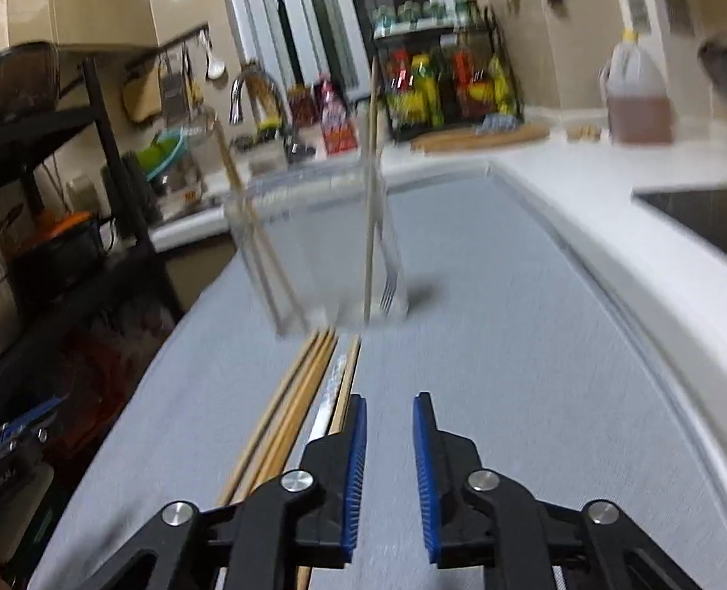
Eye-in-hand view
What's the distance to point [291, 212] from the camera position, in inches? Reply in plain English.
Measured from the camera, point [291, 212] is 13.3 in away.
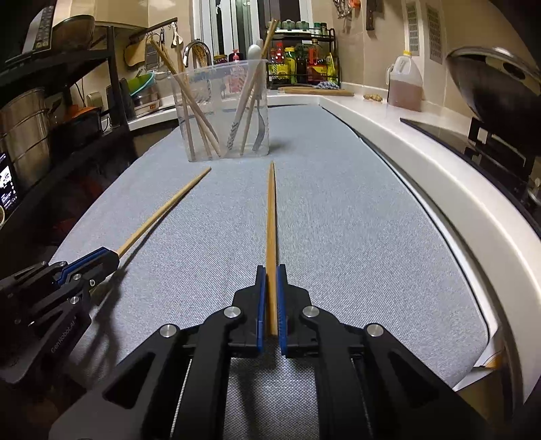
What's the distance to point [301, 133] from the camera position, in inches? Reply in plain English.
Measured from the camera, point [301, 133] is 15.6 in away.
